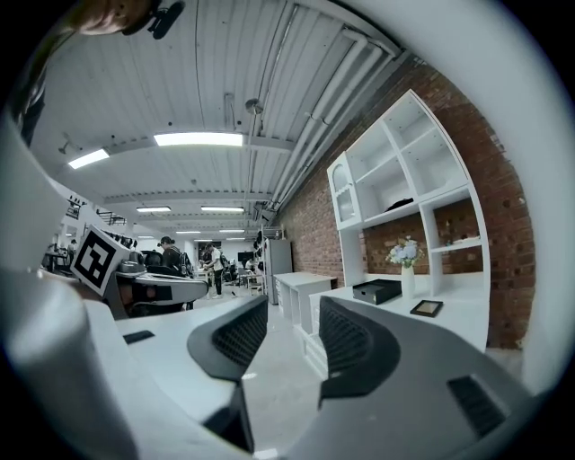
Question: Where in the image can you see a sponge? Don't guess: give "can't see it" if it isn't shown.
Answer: can't see it

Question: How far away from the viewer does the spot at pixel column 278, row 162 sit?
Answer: 2.43 m.

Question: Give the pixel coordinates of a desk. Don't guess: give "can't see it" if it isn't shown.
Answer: column 394, row 300

